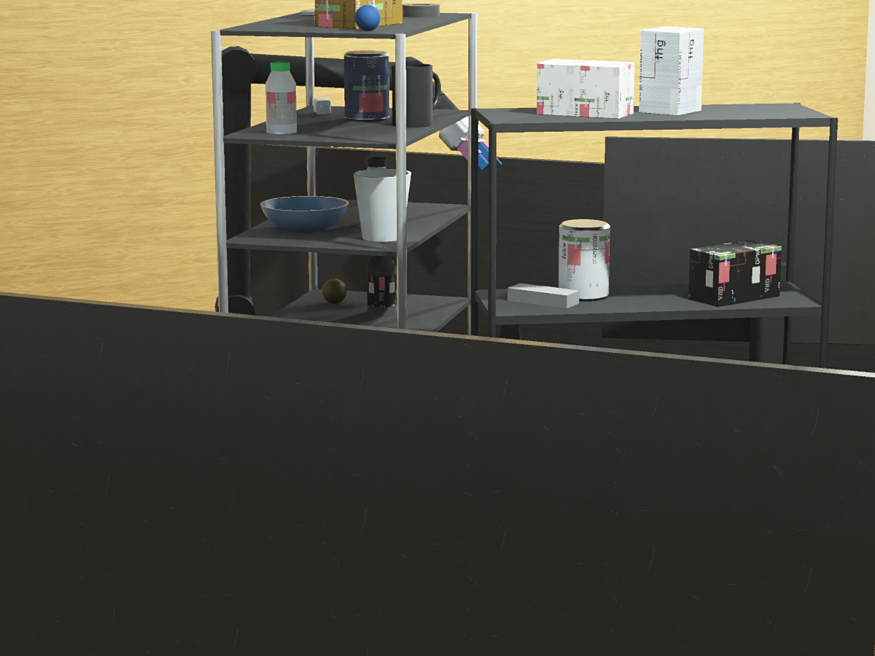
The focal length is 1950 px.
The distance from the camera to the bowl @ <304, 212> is 10.1 ft.
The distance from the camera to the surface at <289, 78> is 10.0 ft.
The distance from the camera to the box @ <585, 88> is 9.1 ft.
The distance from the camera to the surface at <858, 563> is 8.2 ft.
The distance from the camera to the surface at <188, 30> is 18.5 ft.
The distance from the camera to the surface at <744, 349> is 12.1 ft.
